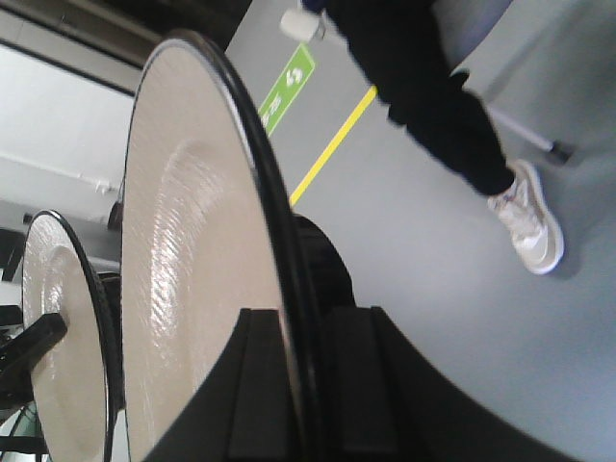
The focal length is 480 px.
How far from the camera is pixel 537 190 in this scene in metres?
1.126

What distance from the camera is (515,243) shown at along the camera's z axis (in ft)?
3.766

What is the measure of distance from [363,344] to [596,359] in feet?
3.640

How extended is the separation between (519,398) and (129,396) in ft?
3.559

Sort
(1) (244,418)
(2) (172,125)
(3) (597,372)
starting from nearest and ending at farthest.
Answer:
(1) (244,418) → (2) (172,125) → (3) (597,372)

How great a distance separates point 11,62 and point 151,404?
10.062 feet

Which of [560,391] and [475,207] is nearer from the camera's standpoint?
[560,391]

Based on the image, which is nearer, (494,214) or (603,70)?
(603,70)

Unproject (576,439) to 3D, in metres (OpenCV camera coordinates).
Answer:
(0.556, 0.467, 0.990)

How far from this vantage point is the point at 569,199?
3.703 ft

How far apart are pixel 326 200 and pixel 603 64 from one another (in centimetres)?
100.4

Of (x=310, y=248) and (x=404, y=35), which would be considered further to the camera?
(x=404, y=35)

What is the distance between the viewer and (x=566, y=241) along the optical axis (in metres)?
1.110

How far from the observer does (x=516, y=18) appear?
53.83 inches

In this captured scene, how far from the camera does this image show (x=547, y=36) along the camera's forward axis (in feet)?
4.137

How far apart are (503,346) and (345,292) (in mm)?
1171

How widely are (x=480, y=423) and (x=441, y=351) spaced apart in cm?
131.1

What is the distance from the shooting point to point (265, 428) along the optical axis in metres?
0.075

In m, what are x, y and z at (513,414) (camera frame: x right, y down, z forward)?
(0.474, 0.462, 1.106)

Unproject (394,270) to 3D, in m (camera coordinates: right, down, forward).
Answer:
(0.269, 0.175, 1.486)

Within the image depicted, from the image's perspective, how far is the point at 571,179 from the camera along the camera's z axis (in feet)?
3.674

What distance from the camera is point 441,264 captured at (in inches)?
53.29

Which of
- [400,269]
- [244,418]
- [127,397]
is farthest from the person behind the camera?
[400,269]
